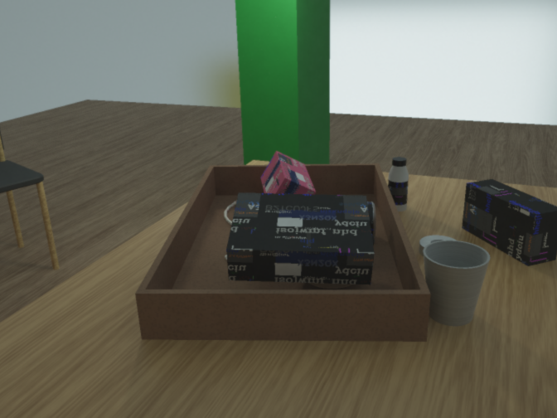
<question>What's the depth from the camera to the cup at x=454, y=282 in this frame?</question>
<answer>75.6 centimeters</answer>
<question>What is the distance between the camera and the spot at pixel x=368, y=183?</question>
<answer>129.7 centimeters</answer>
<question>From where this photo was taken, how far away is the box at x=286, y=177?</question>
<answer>109.6 centimeters</answer>
